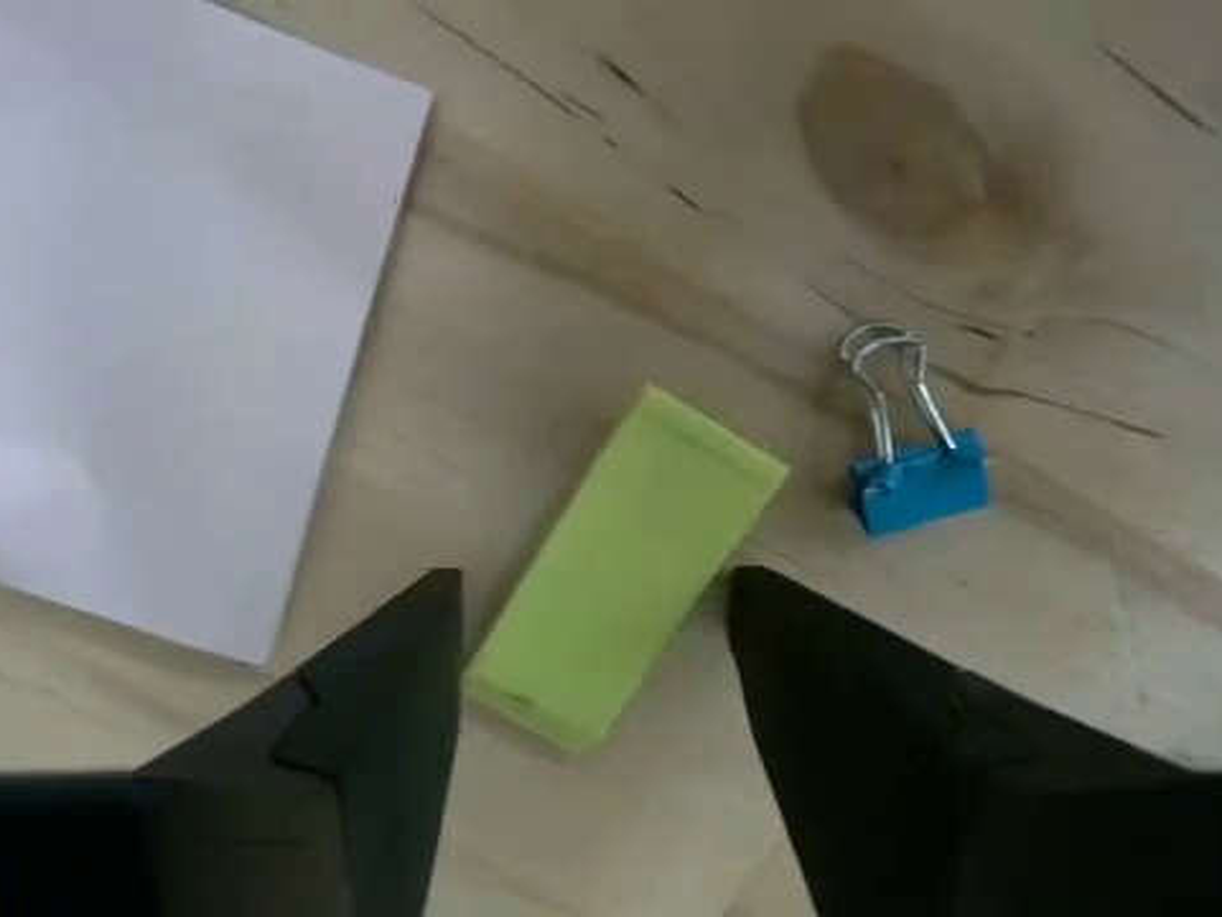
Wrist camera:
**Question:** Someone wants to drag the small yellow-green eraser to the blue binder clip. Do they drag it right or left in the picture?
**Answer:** right

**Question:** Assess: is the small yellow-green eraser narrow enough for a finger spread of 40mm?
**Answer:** Yes

